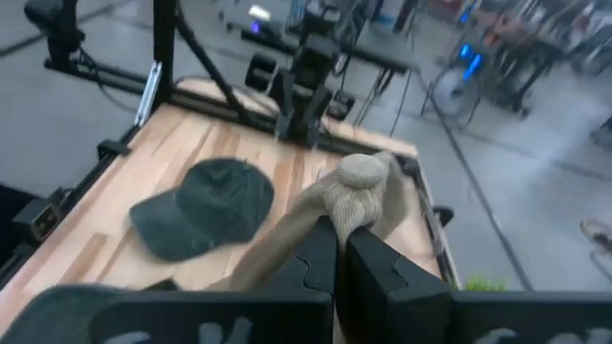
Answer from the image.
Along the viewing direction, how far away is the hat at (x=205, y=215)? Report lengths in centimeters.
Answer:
52 cm
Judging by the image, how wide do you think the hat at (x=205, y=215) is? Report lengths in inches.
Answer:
6 in
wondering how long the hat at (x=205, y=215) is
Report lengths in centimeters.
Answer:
22 cm
